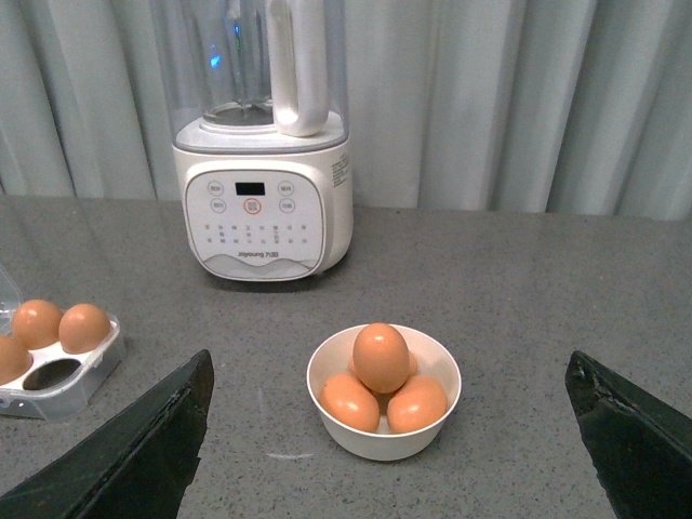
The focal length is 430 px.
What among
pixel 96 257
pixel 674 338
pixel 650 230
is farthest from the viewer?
pixel 650 230

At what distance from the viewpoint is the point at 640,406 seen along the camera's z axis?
79 mm

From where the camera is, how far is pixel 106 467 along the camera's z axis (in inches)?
2.55

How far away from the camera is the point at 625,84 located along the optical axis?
62.8 centimetres

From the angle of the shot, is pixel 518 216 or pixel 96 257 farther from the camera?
pixel 518 216

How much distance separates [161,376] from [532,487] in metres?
0.32

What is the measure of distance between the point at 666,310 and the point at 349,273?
0.37 metres

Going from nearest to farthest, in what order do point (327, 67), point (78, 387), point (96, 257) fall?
point (78, 387), point (327, 67), point (96, 257)

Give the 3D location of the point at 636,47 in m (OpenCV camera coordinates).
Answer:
(0.408, -0.308, 0.601)

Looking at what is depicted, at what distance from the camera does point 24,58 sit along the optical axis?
2.150 ft

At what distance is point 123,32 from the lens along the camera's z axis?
0.63 m

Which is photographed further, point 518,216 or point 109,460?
point 518,216

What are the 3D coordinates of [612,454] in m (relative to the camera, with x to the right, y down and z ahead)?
(0.053, 0.038, 0.085)

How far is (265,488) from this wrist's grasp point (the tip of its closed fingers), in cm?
25.2

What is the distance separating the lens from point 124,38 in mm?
636

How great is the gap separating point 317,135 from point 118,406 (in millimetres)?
315

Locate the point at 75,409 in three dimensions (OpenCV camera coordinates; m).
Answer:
(-0.229, 0.121, 0.359)

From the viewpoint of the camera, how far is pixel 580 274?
1.814ft

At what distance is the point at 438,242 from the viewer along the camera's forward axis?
63.1 centimetres

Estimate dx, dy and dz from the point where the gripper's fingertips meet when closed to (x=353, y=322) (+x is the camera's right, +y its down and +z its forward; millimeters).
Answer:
(-1, 40, 365)

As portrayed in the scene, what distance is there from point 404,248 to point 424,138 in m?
0.21

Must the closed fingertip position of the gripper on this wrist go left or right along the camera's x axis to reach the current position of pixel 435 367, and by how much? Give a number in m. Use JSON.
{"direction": "right", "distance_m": 0.066}

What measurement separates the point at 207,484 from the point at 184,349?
157mm

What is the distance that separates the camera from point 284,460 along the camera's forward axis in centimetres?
32.3

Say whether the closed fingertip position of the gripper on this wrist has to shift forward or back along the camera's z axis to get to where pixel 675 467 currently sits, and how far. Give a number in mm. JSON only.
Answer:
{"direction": "back", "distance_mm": 29}
